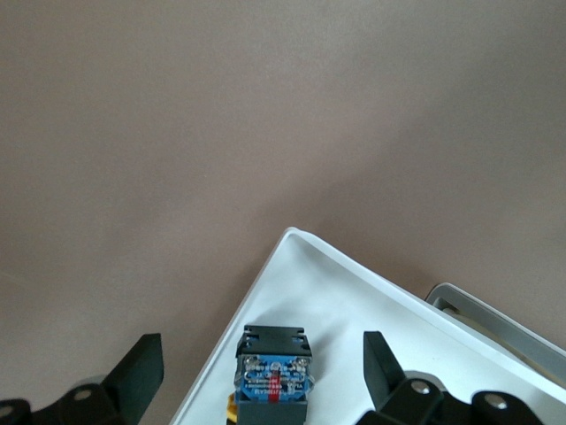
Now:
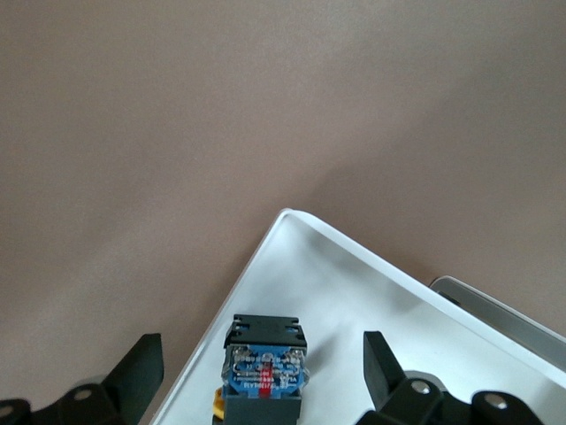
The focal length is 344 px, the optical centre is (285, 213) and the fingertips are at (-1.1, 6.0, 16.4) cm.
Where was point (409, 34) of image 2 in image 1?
[404, 39]
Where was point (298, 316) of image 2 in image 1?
[303, 326]
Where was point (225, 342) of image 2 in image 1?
[237, 352]
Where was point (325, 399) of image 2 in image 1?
[329, 403]
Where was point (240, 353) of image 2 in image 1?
[250, 363]
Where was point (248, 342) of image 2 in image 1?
[258, 352]
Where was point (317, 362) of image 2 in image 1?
[321, 368]
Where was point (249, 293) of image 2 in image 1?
[258, 305]
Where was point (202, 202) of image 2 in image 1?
[212, 216]
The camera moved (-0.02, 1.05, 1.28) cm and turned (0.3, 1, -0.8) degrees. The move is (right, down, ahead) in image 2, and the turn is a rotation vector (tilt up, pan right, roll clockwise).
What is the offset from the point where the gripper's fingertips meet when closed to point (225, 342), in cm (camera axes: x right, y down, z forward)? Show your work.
In image 1: (237, 352)
Lens distortion: small
With the camera's turn undone = (237, 352) rotated by (-0.3, -1, 0.8) degrees = (229, 354)
Shift in y = 354 - 342 = 12 px
Pixels from centre = 354 - 213 = 141 px
Depth = (focal length · move down - pixels from centre · move ahead) / shift = (344 · 1.05 - 141 · 1.28) / 12 = (361.2 - 180.48) / 12 = 180.72 / 12 = 15.1 cm
Right of the camera = (x - centre x) · depth / focal length = (225 - 285) · 15.1 / 344 = -2.6 cm
Down from the camera = (y - centre y) · depth / focal length = (342 - 213) · 15.1 / 344 = 5.7 cm
Offset = (right, down, depth) - fingertips = (-2.6, 5.7, 15.1) - (-1.1, 6.0, 16.4) = (-1.5, -0.3, -1.3) cm
Would closing now pinch that exact spot? yes
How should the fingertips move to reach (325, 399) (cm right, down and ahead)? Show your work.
In image 1: (329, 403)
Lens distortion: small
With the camera's turn undone = (329, 403) rotated by (-0.3, -1, 0.8) degrees = (320, 406)
Shift in y = 406 - 399 = 7 px, too small to triangulate
Depth by eye ≈ 23.6 cm
Right of the camera ≈ 2.8 cm
Down from the camera ≈ 12.9 cm
Offset = (right, down, depth) - fingertips = (2.8, 12.9, 23.6) - (-1.1, 6.0, 16.4) = (3.9, 6.9, 7.2) cm
Would closing now pinch that exact spot? no
